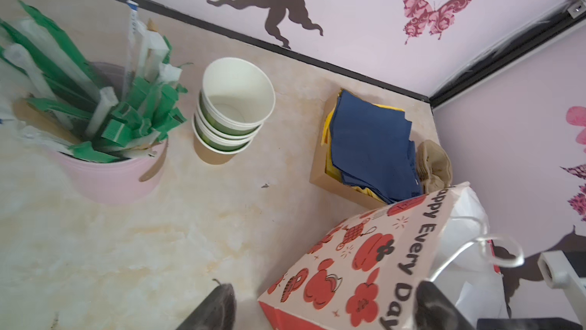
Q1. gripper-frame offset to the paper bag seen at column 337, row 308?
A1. Move 1.5 cm to the right, 13.3 cm down and 8.7 cm forward.

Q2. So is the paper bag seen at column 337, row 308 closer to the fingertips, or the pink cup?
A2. The paper bag, it's closer.

